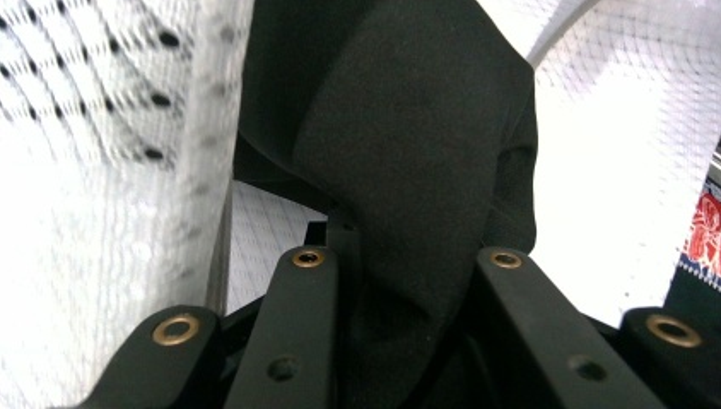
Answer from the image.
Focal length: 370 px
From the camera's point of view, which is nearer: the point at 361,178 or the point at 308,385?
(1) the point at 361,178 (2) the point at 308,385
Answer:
(2) the point at 308,385
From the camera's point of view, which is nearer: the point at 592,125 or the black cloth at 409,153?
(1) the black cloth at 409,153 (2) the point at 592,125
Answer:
(1) the black cloth at 409,153
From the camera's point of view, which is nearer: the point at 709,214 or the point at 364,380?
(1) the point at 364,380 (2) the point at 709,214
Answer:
(1) the point at 364,380
